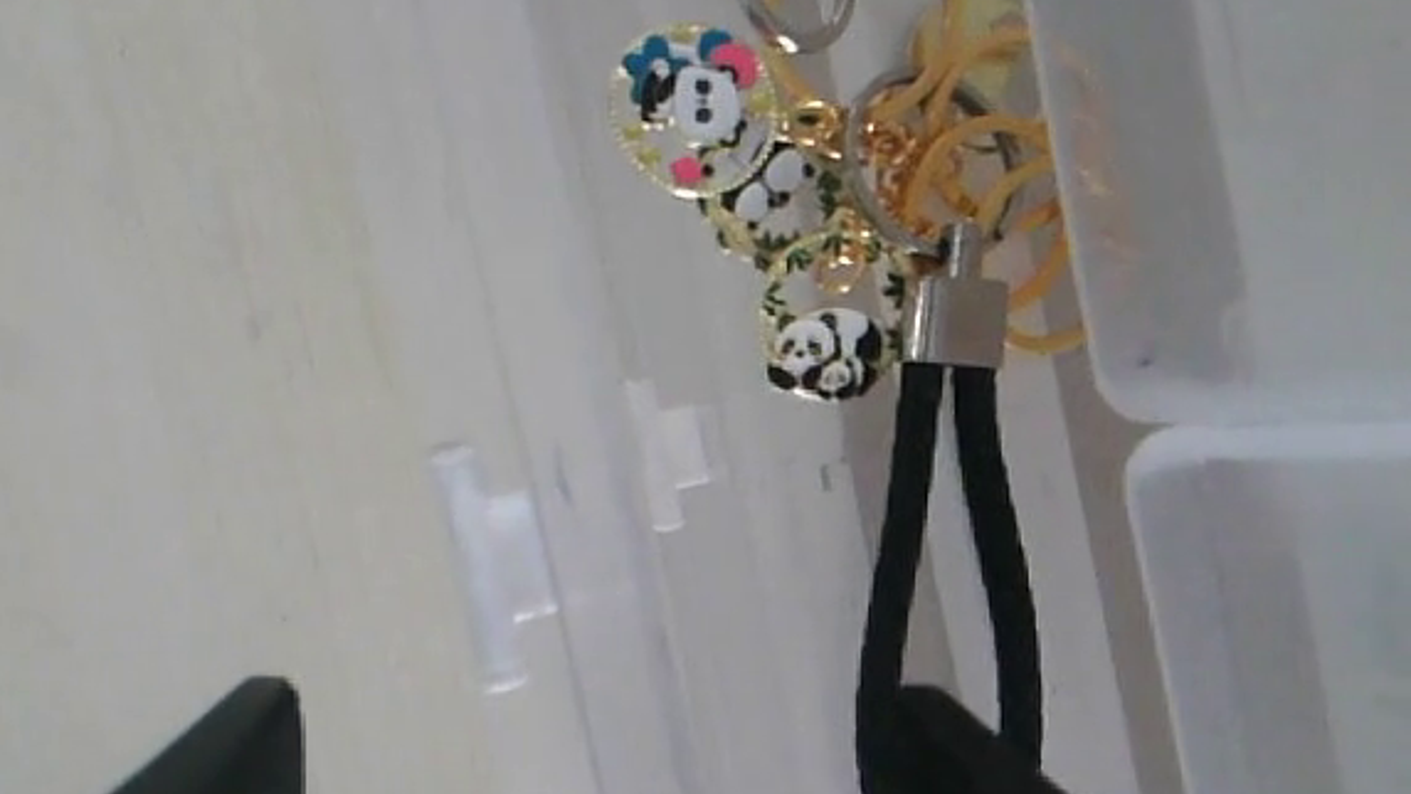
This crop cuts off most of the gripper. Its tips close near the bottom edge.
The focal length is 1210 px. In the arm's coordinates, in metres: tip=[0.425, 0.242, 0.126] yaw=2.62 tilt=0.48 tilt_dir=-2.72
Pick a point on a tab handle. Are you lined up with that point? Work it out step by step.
Tab handle: pixel (484, 568)
Going straight down, the gripper lands at: (416, 613)
Offset right in the image: about 0.014 m
Offset up in the image: about 0.009 m
Image right, in the arm's axes = (cos(yaw), sin(yaw)) = (cos(2.62), sin(2.62)) = (-0.867, 0.498)
Image up, in the arm's axes = (-sin(yaw), cos(yaw)) = (-0.498, -0.867)
Move = offset right * image right + offset up * image up = 0.014 * (-0.867, 0.498) + 0.009 * (-0.498, -0.867) = (-0.017, -0.001) m
Target = tip + move = (0.425, 0.242) + (-0.017, -0.001) = (0.408, 0.241) m
Length of the move = sqrt((-0.017)^2 + (-0.001)^2) = 0.017 m
Lined up (within 0.02 m)? 0.017 < 0.02, so yes
